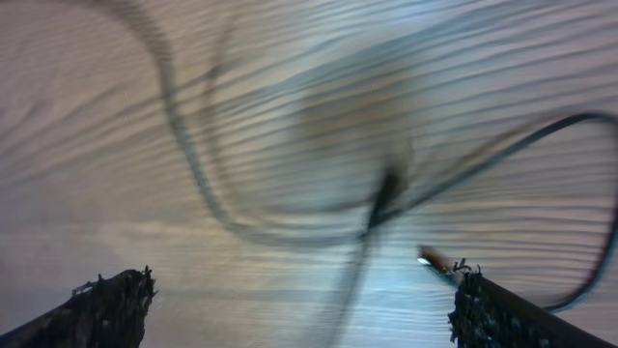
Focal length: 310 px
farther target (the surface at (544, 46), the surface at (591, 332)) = surface at (591, 332)
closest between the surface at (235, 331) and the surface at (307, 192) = surface at (307, 192)
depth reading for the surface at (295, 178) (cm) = 24
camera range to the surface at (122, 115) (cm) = 25
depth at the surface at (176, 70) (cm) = 23
